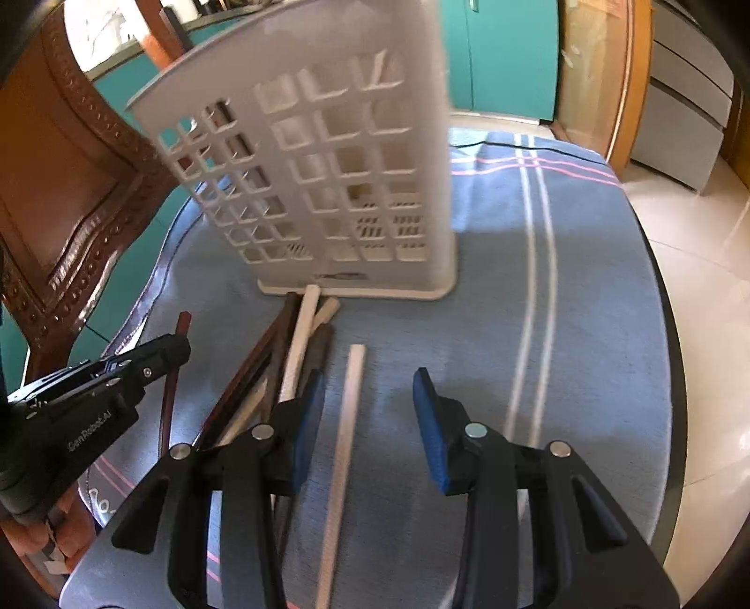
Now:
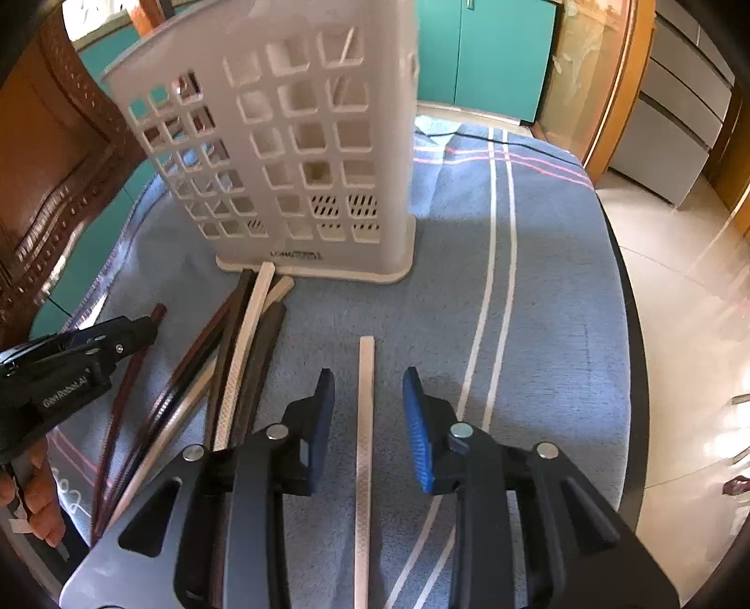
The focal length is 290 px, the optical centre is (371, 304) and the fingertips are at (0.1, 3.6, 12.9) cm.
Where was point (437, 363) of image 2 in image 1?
[484, 375]
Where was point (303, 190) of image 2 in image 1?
[346, 213]
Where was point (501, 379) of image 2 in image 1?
[546, 386]
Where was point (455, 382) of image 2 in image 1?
[502, 392]
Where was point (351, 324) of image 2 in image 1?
[399, 341]
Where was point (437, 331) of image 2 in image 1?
[484, 344]
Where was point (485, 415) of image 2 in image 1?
[532, 424]
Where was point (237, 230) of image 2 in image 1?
[280, 254]
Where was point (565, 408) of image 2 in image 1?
[607, 412]
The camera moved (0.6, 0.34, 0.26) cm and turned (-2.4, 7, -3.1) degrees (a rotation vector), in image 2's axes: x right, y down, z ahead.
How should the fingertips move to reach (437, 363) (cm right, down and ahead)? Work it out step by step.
Match in image 1: (484, 375)
Lens distortion: small
With the camera's turn undone = (484, 375) rotated by (2.4, -7, 3.1) degrees = (441, 365)
Shift in x = 441 - 437 = 4 px, too small to triangulate
Estimated depth ~ 13.6 cm
Right of the camera ~ 3.2 cm
Down from the camera ~ 2.9 cm
From the fingertips = (right, down, depth) - fingertips = (3.2, 2.9, 13.6) - (0.1, 3.6, 12.9) = (3.1, -0.7, 0.7) cm
Between the fingers? maybe
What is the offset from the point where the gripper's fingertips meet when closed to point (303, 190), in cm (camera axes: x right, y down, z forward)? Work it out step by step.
Match in image 1: (346, 213)
Lens distortion: too large to triangulate
Estimated depth ~ 11.5 cm
Right of the camera ~ -2.9 cm
Down from the camera ~ -4.9 cm
From the fingertips = (right, down, depth) - fingertips = (-2.9, -4.9, 11.5) - (0.1, 3.6, 12.9) = (-3.0, -8.5, -1.4) cm
Between the fingers? no
